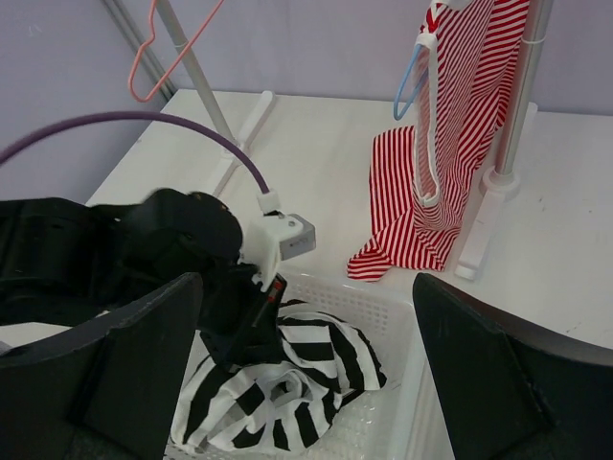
* **left or right from the gripper to the white basket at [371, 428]:** right
* **fingertip plane to the white basket:** 0.031 m
